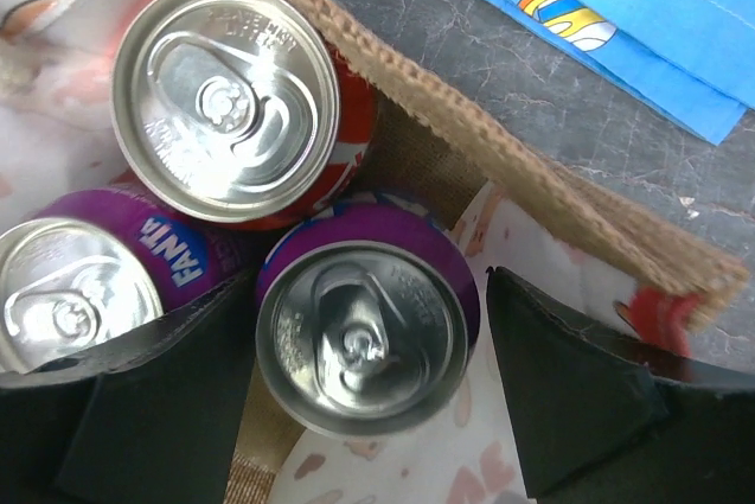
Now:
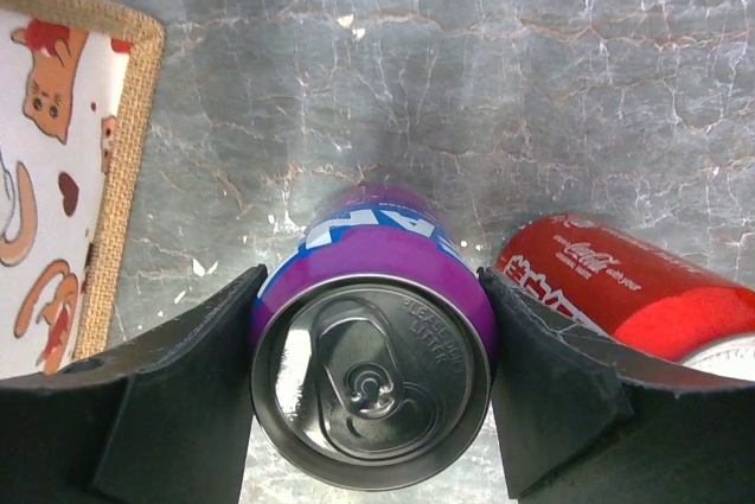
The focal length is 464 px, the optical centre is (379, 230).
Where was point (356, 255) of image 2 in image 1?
moved
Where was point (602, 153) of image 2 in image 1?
out of view
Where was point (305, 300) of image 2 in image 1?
moved
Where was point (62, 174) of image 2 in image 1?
hidden
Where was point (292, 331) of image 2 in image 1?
moved
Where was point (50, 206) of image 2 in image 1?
hidden
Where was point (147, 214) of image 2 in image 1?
hidden
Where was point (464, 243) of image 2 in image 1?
hidden
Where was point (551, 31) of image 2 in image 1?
out of view
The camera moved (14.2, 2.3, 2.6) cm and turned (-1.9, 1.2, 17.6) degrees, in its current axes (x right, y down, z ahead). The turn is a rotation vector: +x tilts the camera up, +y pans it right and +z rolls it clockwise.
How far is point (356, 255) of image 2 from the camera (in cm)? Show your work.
In image 1: it moved, so can't triangulate
Depth ≈ 10.2 cm
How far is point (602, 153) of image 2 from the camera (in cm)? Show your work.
In image 1: out of view, so can't triangulate
Depth ≈ 20.8 cm
